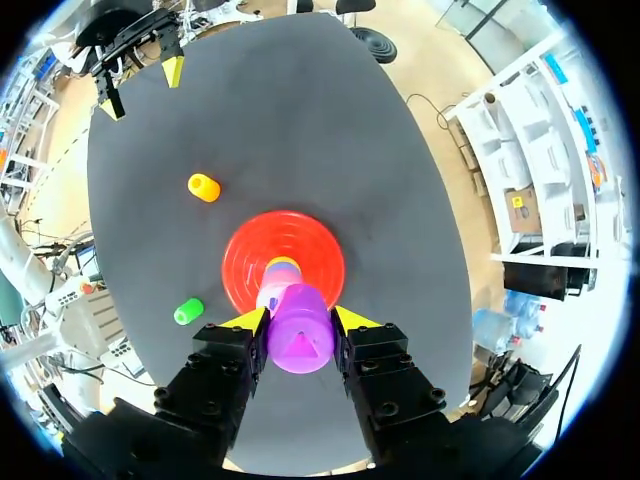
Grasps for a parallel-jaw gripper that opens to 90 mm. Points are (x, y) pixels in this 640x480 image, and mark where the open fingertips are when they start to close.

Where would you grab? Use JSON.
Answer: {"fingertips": [[182, 297], [200, 322]]}

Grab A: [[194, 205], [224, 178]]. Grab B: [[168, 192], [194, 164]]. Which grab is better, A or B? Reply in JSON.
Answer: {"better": "A", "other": "misses"}

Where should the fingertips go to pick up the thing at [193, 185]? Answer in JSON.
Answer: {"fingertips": [[198, 204], [215, 173]]}

